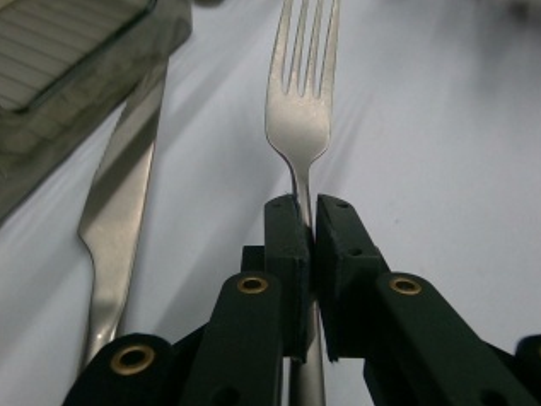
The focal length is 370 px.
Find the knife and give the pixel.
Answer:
(116, 229)

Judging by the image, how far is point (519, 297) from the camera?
14.4cm

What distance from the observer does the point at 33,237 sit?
0.130 meters

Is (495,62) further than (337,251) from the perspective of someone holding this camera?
Yes

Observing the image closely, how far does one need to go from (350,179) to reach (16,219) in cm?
13.1

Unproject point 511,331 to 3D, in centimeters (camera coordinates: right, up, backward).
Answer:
(8.9, -4.8, -13.6)

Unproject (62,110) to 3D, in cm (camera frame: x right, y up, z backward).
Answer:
(-7.5, 3.3, -13.2)

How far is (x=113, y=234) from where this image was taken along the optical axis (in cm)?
13.2

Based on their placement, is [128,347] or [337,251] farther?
[337,251]

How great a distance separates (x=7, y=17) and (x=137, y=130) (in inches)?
2.39

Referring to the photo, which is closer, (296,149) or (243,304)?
(243,304)

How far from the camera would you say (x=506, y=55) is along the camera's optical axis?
234 mm

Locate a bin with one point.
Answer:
(14, 108)

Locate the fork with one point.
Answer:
(301, 118)

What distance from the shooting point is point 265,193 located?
0.153 m

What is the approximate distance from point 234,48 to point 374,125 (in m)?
0.086

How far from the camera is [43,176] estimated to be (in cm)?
13.7

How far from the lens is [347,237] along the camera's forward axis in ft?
0.272

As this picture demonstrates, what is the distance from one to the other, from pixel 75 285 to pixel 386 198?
0.125 meters

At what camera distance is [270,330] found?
0.192 feet
